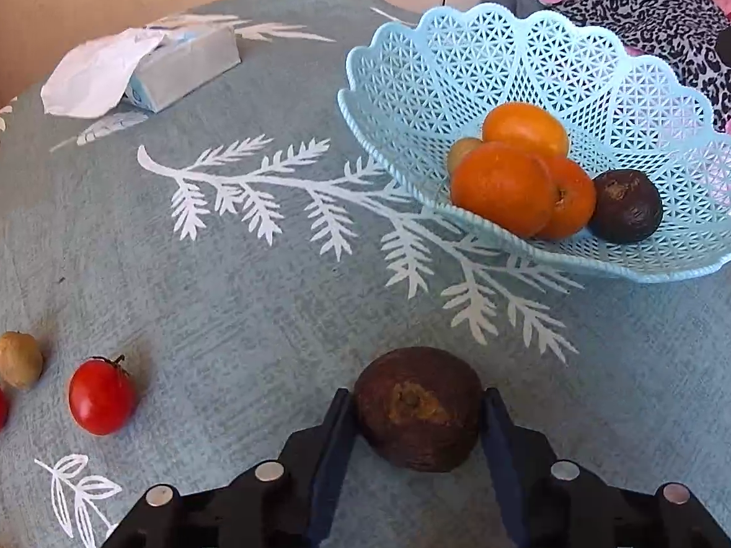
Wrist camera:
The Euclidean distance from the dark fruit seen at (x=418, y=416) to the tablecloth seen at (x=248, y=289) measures 0.089m.
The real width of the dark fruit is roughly 0.038m.
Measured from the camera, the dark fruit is 0.104m away.
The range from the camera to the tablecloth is 0.145m.
